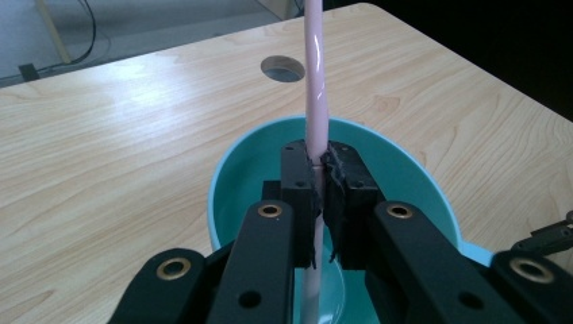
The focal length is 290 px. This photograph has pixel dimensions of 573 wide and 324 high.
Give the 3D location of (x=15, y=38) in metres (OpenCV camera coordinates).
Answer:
(-1.144, -0.523, 1.232)

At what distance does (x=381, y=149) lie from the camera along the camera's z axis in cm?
13.2

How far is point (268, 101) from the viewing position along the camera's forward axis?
0.931 ft

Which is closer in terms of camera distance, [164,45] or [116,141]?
[116,141]

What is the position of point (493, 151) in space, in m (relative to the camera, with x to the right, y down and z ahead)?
(0.211, -0.011, 0.296)

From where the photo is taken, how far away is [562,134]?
13.29 inches

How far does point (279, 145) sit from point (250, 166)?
0.052 feet

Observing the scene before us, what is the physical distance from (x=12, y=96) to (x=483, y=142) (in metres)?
0.432

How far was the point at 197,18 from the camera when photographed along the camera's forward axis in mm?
1576

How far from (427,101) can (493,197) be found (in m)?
0.127

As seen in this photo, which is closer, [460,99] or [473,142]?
[473,142]

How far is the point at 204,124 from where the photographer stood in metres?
0.252

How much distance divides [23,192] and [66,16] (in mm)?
1636

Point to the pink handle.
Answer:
[314, 81]

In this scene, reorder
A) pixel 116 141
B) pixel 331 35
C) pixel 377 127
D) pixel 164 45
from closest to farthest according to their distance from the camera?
1. pixel 116 141
2. pixel 377 127
3. pixel 331 35
4. pixel 164 45

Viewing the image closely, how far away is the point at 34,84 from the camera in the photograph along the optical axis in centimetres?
24.8

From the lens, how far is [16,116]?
0.225 metres

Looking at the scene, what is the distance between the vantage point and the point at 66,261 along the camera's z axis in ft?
0.549
